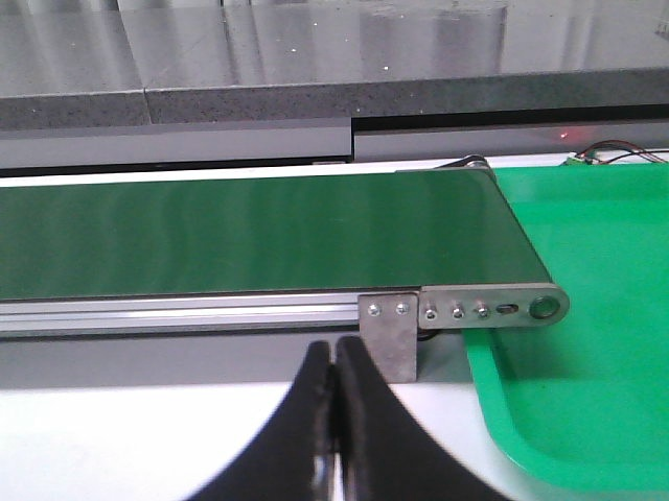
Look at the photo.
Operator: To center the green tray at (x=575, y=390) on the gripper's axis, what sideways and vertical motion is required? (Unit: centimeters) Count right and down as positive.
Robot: (13.8, 11.9)
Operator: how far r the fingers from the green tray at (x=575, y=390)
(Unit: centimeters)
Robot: 24.0
